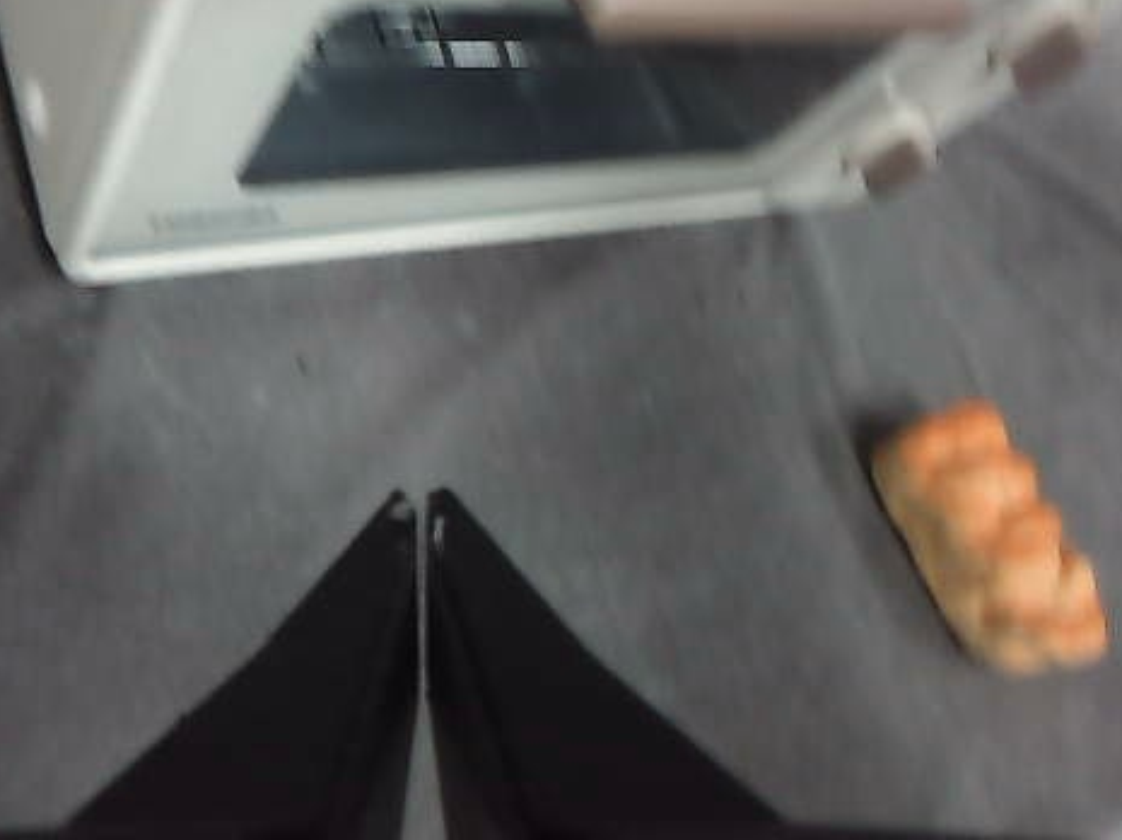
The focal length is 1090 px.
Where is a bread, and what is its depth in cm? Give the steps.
Position in the image: (1009, 580)
Opposite edges: (927, 586), (1056, 512)
Span in the image = sqrt((1056 - 927)^2 + (586 - 512)^2) = 149 px
True span ≈ 5.7 cm
Depth = focal length * true span / span in the image = 1090 * 5.7 / 149 = 41.7 cm
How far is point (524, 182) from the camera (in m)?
0.392
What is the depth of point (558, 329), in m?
0.439
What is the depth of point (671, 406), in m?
0.443
